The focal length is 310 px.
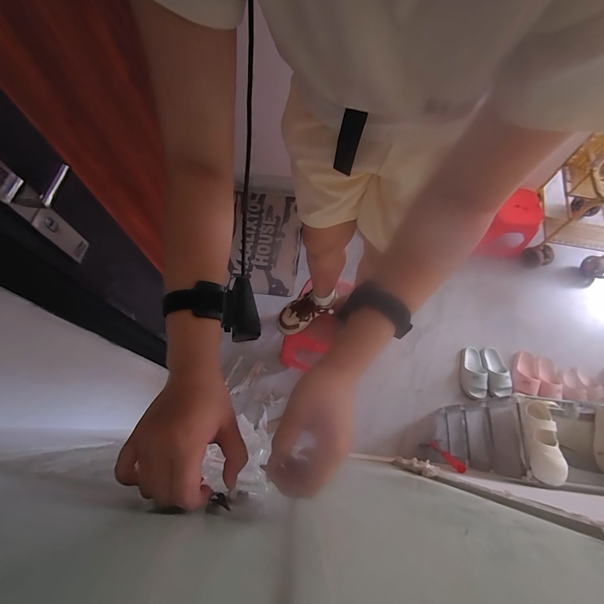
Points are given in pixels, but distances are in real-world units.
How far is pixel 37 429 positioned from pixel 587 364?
2.26 meters

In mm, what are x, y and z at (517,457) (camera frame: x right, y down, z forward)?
(659, 474, 944)

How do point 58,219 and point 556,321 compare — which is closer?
point 58,219

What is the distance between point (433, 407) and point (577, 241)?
1.22 m

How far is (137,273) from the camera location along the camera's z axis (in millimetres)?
1151

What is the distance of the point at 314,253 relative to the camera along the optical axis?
0.86m

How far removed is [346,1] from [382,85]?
6.5 cm

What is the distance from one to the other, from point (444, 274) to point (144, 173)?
117.9 cm

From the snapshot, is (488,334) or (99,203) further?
(488,334)

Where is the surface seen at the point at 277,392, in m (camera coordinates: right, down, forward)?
(-0.123, 0.458, 1.563)

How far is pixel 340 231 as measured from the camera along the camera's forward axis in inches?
30.69

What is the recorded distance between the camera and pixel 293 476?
0.26m

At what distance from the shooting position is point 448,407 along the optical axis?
4.824 feet

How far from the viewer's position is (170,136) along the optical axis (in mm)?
296

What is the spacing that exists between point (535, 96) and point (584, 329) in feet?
6.71

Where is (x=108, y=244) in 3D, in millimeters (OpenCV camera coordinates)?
(-622, -184, 994)

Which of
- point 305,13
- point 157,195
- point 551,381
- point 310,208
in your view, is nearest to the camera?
point 305,13

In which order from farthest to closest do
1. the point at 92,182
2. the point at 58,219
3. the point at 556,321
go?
the point at 556,321
the point at 92,182
the point at 58,219

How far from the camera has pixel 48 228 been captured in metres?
0.72

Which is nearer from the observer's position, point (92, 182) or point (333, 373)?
point (333, 373)

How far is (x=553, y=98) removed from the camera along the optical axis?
20.2 cm

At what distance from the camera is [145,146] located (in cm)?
111.9

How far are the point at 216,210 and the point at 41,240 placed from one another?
729mm
